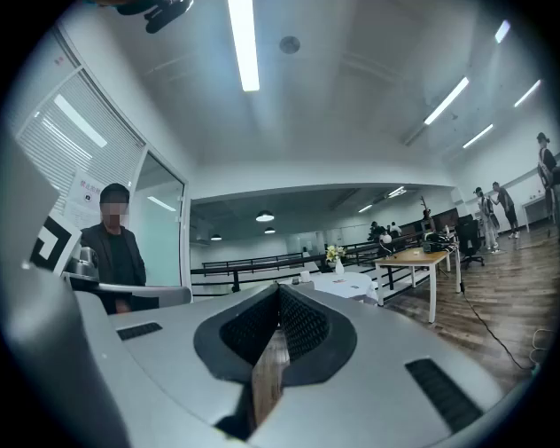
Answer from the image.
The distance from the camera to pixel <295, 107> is 82.6 in.
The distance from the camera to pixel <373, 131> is 101.5 in.
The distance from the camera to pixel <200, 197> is 81.4 in.
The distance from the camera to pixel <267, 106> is 78.4 in.
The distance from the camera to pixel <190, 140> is 82.1 in.
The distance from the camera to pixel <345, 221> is 225.1 in.
